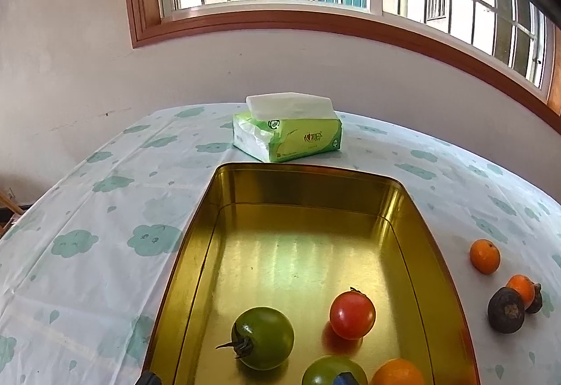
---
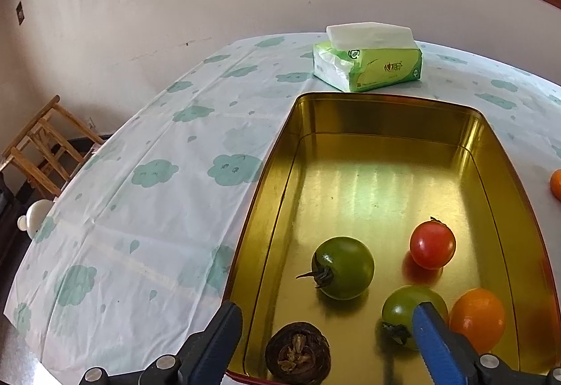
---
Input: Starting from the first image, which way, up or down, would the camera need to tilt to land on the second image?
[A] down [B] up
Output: A
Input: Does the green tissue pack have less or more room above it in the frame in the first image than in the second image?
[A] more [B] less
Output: A
